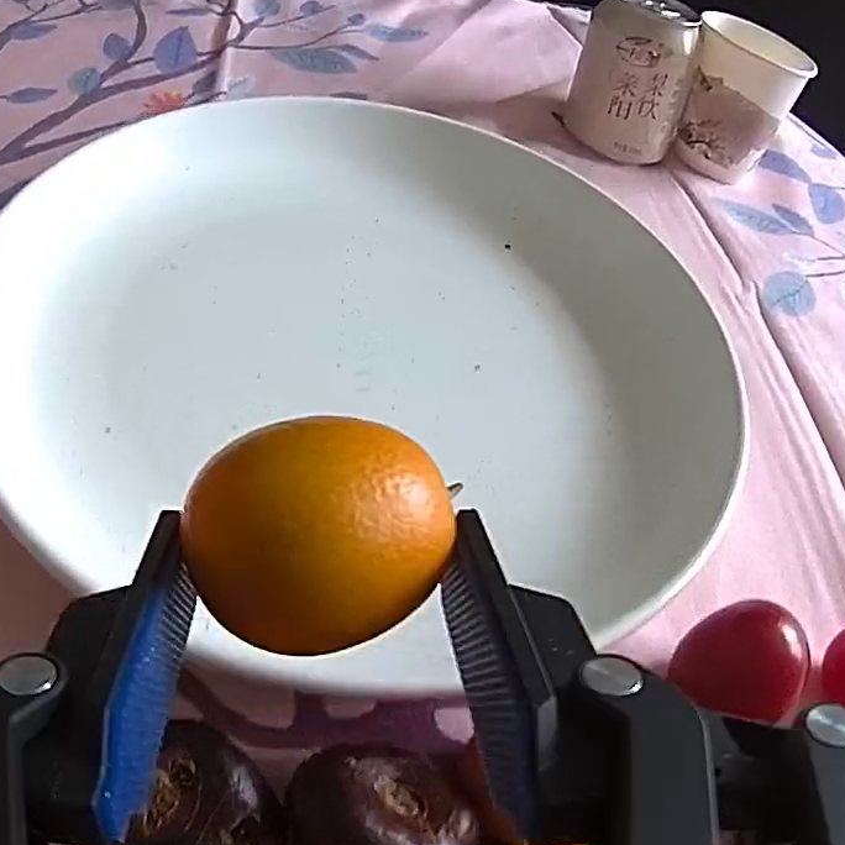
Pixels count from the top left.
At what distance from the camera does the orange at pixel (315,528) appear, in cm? 9.6cm, roughly.
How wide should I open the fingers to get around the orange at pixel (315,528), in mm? My estimate is 38mm.
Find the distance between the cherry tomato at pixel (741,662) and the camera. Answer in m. I'd say 0.157m.
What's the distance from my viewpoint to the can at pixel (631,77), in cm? Looks like 35.3cm.
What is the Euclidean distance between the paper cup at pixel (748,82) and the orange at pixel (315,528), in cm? Somewhere around 37.2cm.
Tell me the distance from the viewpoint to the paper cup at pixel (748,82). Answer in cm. The paper cup at pixel (748,82) sits about 33.9cm away.
